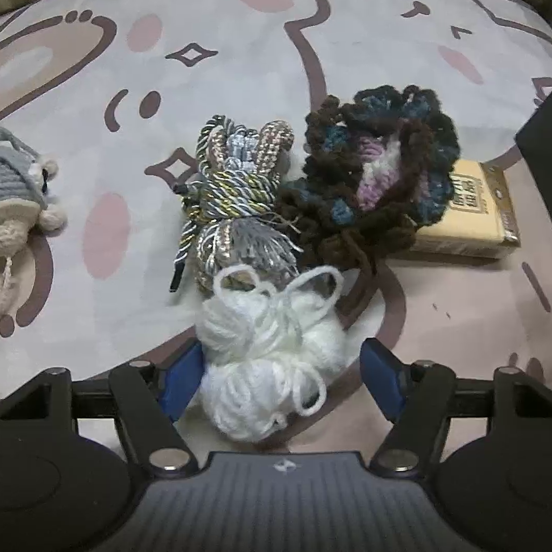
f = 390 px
the white yarn ball at (274, 349) camera depth - 5.2 inches
grip width for the white yarn ball at (274, 349) - 2.0 inches
real distance the grey crochet doll at (3, 183) to the white yarn ball at (274, 349) - 6.2 inches
